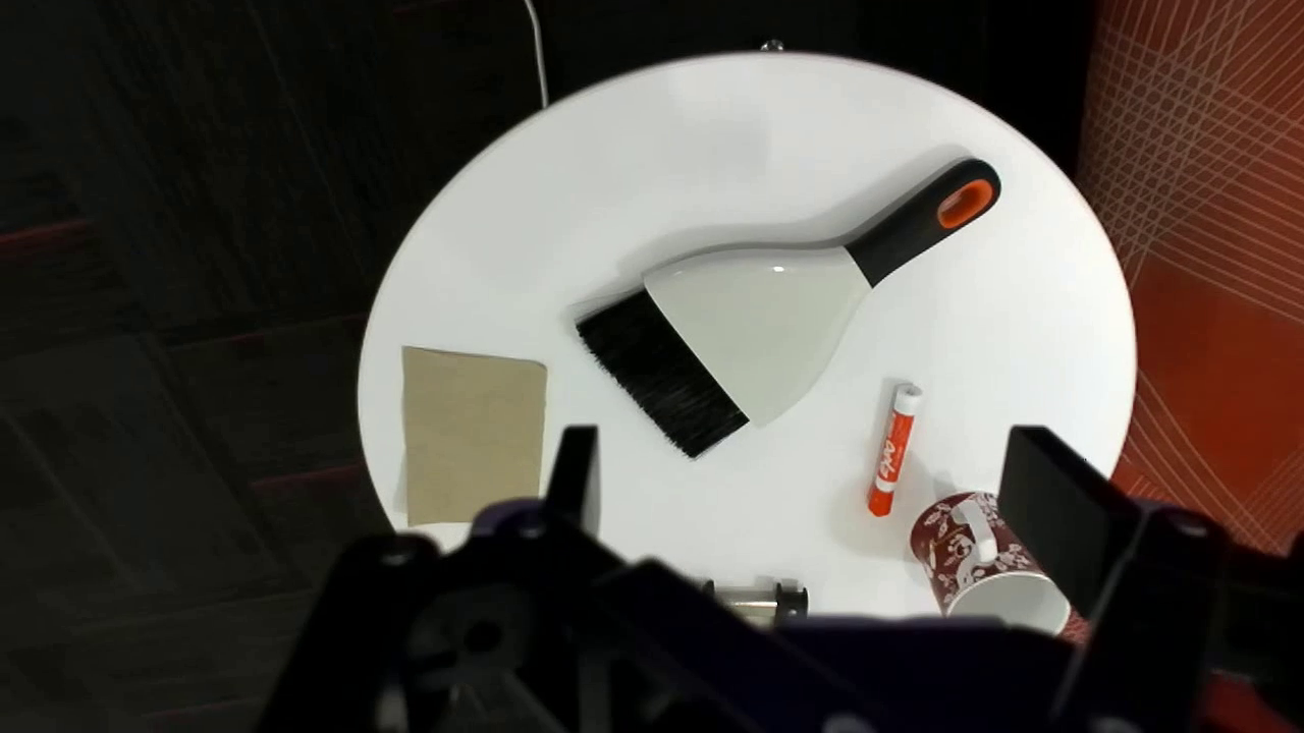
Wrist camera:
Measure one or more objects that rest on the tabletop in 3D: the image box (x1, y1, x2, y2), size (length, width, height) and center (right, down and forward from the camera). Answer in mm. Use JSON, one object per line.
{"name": "white hand brush", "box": [578, 159, 1000, 457], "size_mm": [274, 136, 31], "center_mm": [100, -50, 509]}
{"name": "red marker", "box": [868, 383, 922, 516], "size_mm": [112, 21, 21], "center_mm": [187, 64, 582]}

